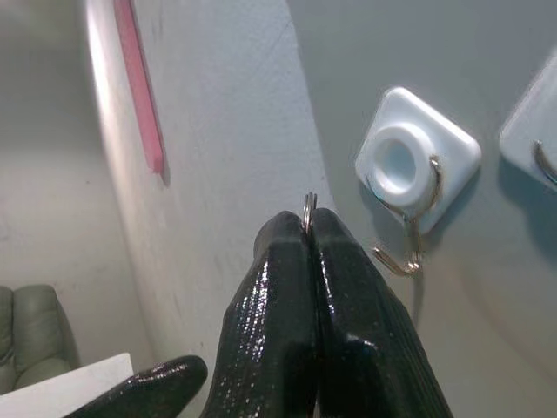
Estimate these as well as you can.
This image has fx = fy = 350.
Of pixel 475,108 and pixel 239,166, which sits deeper in the scene? Pixel 239,166
I'd like to know the distance between pixel 480,170 and pixel 182,205. Approx. 45.7 cm
If you measured from the camera, how much farther would pixel 231,139 be than pixel 515,164? Approx. 20.6 cm
Can you tell me whether pixel 378,156 or pixel 182,205 is closer to the camera? Pixel 378,156
